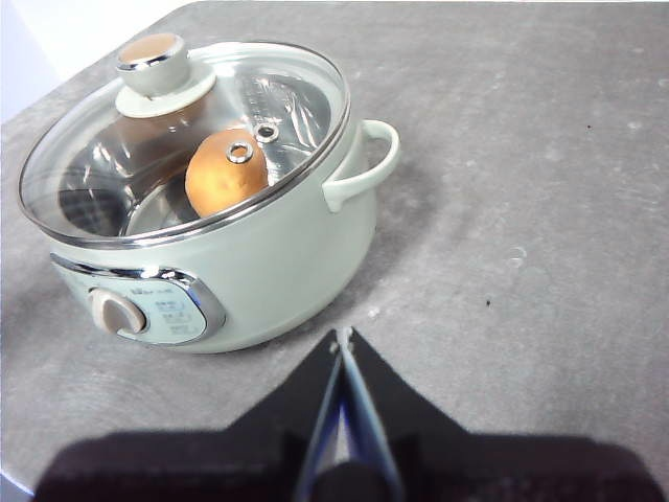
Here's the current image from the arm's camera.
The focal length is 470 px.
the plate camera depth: Plate not found.
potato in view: Yep.
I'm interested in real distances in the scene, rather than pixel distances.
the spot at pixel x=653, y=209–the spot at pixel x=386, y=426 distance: 0.395 m.
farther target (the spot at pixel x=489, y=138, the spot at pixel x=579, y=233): The spot at pixel x=489, y=138.
